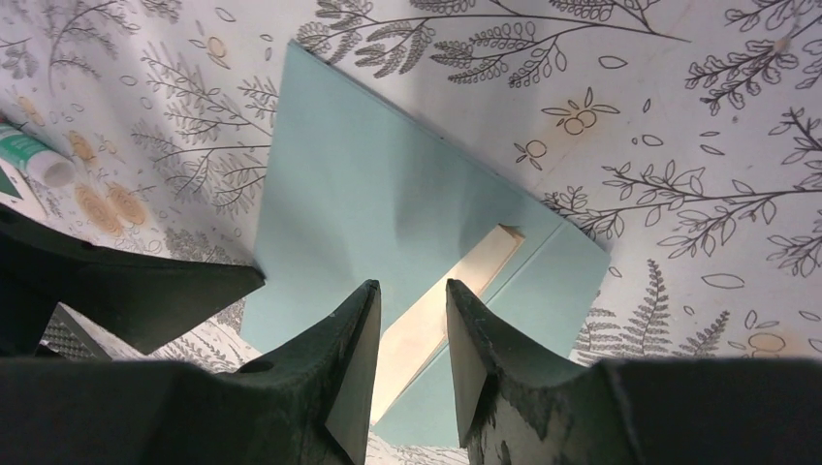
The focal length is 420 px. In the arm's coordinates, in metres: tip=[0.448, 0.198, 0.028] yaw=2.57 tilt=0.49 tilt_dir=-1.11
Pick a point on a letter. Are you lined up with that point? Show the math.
Letter: at (476, 263)
Where the gripper would land: (438, 251)
Error right in the image ≈ 0.016 m
Error up in the image ≈ -0.001 m
Image right, in the arm's axes = (cos(yaw), sin(yaw)) = (cos(2.57), sin(2.57)) = (-0.841, 0.541)
Image up, in the arm's axes = (-sin(yaw), cos(yaw)) = (-0.541, -0.841)
Move = error right * image right + error up * image up = 0.016 * (-0.841, 0.541) + (-0.001) * (-0.541, -0.841) = (-0.013, 0.009) m
New position = tip + move = (0.448, 0.198) + (-0.013, 0.009) = (0.435, 0.207) m
Distance to move = sqrt((-0.013)^2 + 0.009^2) = 0.016 m
Lined up (within 0.02 m)? 0.016 < 0.02, so yes
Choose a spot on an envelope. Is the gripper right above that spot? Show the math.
Envelope: at (360, 194)
Where the gripper would land: (438, 251)
Error right in the image ≈ -0.034 m
Error up in the image ≈ 0.019 m
Image right, in the arm's axes = (cos(yaw), sin(yaw)) = (cos(2.57), sin(2.57)) = (-0.841, 0.541)
Image up, in the arm's axes = (-sin(yaw), cos(yaw)) = (-0.541, -0.841)
Move = error right * image right + error up * image up = -0.034 * (-0.841, 0.541) + 0.019 * (-0.541, -0.841) = (0.018, -0.034) m
New position = tip + move = (0.448, 0.198) + (0.018, -0.034) = (0.466, 0.164) m
Distance to move = sqrt(0.018^2 + (-0.034)^2) = 0.038 m
Lined up (within 0.02 m)? 0.038 >= 0.02, so no
